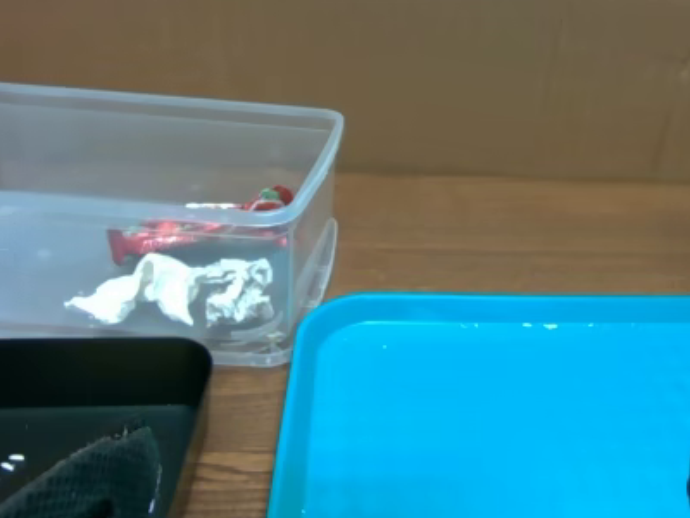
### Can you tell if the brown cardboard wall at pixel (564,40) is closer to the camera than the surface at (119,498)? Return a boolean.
False

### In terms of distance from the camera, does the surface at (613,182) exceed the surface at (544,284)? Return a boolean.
True

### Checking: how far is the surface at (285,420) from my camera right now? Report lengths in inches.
Approximately 11.6 inches

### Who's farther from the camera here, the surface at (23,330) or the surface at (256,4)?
The surface at (256,4)

